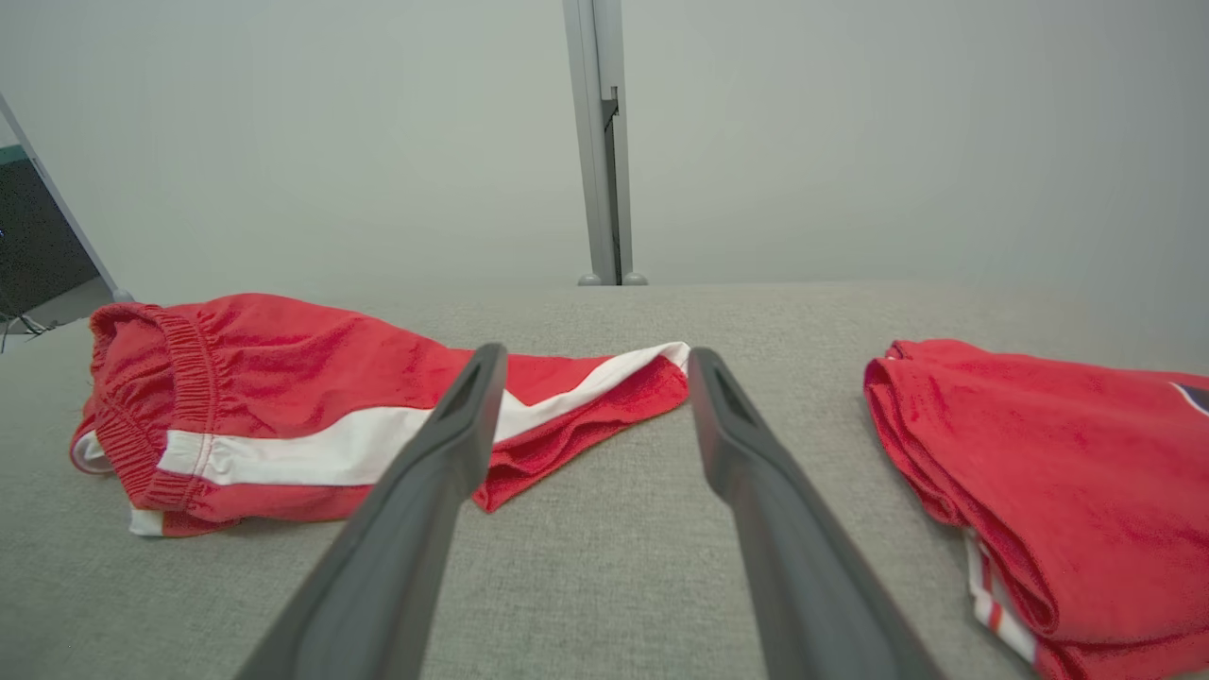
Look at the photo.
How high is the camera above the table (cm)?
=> 17.0 cm
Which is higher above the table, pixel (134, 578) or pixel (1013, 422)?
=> pixel (1013, 422)
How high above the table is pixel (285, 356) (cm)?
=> 5.2 cm
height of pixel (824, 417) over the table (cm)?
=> 0.0 cm
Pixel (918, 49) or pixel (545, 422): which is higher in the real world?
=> pixel (918, 49)
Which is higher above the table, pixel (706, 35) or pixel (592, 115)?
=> pixel (706, 35)
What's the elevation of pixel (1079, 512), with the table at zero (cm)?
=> 2.0 cm
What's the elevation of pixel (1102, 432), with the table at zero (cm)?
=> 2.5 cm
